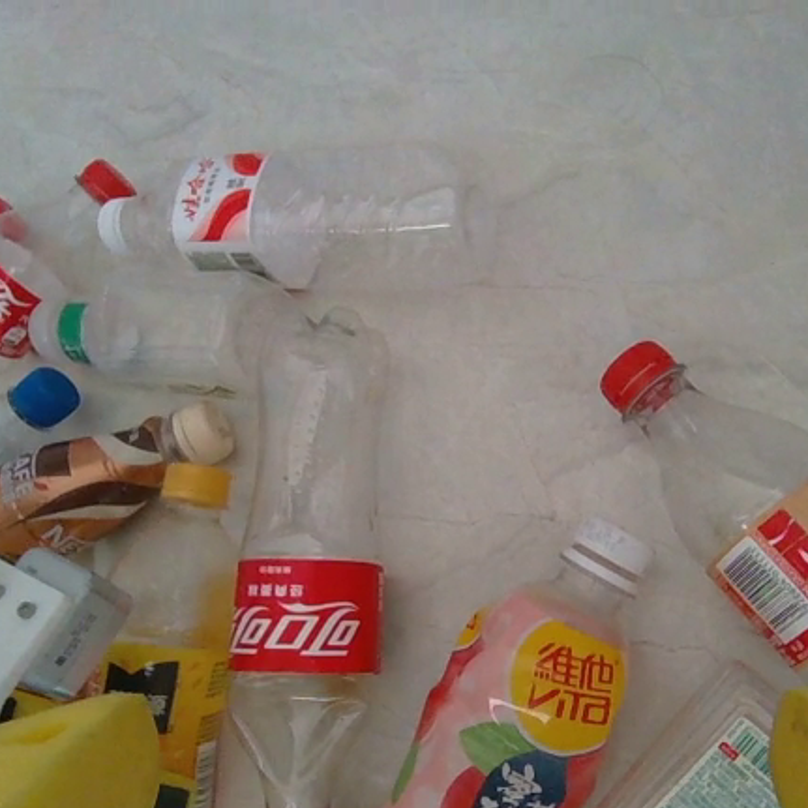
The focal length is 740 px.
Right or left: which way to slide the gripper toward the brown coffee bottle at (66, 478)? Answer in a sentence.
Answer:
The side of the gripper that the brown coffee bottle at (66, 478) is on is the left.
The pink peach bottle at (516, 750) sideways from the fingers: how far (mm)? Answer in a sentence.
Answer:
Seen from the wrist camera, the pink peach bottle at (516, 750) is offset from the fingertips by 20 mm right.
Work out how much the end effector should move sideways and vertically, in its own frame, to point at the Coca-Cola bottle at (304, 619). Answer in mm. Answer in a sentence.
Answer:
The alignment correction needed for the Coca-Cola bottle at (304, 619) in the tool frame is 61 mm left and 118 mm down.
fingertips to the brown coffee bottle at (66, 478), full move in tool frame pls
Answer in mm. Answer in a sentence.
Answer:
In the end effector's own frame, reaching the brown coffee bottle at (66, 478) takes a move of 196 mm left, 102 mm down and 256 mm forward.
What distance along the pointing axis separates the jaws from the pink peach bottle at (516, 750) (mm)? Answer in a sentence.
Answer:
The remaining forward travel before the fingers are even with the pink peach bottle at (516, 750) is 110 mm.
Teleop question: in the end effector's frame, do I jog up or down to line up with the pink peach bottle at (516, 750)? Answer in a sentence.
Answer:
To aim directly at the pink peach bottle at (516, 750), the end effector must shift, in its own frame, down.
